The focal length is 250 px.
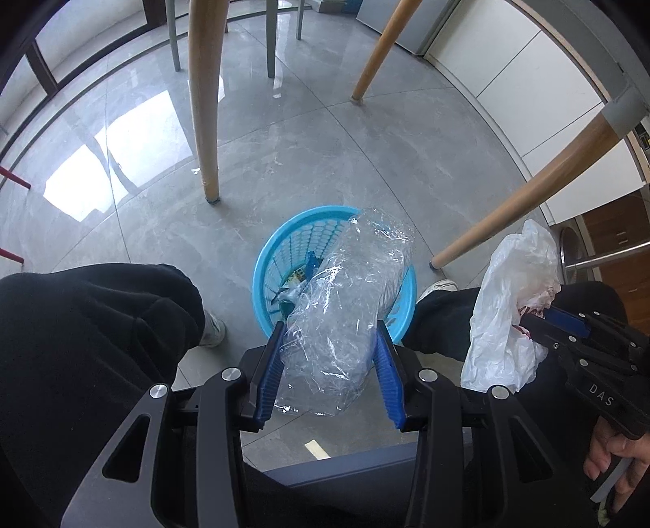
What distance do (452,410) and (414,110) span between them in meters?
1.11

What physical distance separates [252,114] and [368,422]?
1.02m

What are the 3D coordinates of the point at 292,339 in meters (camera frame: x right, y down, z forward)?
(-0.017, 0.034, 0.115)

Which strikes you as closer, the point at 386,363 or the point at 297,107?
the point at 386,363

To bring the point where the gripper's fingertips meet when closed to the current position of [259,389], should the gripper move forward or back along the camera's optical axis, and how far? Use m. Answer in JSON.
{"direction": "back", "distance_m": 0.057}

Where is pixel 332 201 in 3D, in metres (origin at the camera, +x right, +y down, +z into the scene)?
(0.007, -0.190, 0.690)

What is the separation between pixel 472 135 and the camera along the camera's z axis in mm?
911

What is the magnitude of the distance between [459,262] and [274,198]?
61.5 cm

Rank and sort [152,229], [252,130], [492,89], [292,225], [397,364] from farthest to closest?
[492,89] > [252,130] > [152,229] > [292,225] > [397,364]

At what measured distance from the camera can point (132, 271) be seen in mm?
258

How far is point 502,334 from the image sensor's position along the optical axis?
12.9 centimetres

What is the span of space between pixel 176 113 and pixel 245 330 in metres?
0.79

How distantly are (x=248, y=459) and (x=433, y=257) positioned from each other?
2.606ft

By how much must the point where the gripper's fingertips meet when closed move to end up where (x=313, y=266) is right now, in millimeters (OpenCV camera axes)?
(-34, -39, 416)

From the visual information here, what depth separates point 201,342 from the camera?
0.46m

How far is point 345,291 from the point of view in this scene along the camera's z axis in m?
0.13

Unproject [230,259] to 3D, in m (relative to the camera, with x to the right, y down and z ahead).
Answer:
(-0.252, -0.023, 0.603)

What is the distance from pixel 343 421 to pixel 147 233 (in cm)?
75.1

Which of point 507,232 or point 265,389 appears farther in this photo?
point 507,232

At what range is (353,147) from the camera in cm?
74.3

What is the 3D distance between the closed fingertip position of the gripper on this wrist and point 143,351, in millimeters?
161

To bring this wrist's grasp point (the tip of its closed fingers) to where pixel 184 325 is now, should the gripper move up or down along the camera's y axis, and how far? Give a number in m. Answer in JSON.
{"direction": "down", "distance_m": 0.052}

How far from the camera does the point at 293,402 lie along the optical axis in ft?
0.37

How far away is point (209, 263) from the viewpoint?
58.9 cm

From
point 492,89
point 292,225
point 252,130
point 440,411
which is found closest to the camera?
point 440,411

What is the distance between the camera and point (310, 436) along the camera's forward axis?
1.829 feet

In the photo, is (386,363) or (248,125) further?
(248,125)
